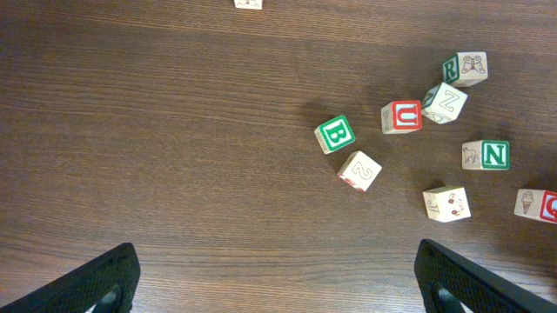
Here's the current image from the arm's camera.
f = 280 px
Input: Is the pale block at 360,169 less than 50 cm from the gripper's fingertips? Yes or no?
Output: yes
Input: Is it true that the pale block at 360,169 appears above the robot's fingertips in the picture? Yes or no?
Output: yes
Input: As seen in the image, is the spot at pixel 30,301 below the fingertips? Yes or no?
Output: yes
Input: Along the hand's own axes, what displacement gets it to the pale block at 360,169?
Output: 8.4 cm right / 6.7 cm down / 18.3 cm forward
